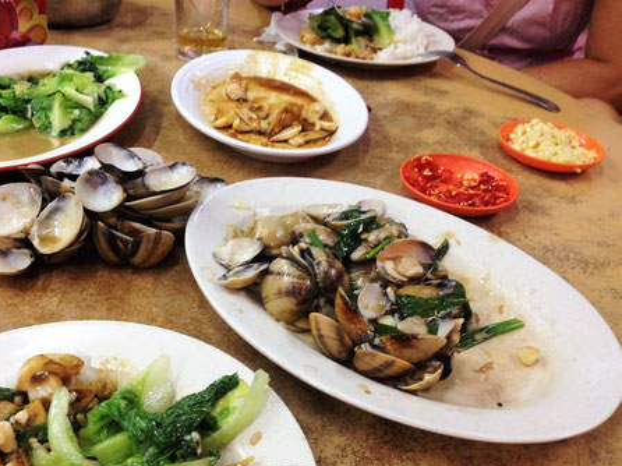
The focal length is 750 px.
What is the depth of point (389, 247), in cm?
53.7
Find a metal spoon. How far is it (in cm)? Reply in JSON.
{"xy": [495, 81], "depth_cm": 83.4}
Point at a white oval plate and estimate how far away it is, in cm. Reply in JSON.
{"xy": [278, 70], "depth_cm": 80.2}
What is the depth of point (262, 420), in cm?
44.8
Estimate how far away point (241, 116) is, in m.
0.704
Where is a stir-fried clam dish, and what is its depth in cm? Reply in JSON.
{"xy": [359, 289], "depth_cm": 52.4}
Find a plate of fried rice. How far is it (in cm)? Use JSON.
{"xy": [368, 55], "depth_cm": 84.3}
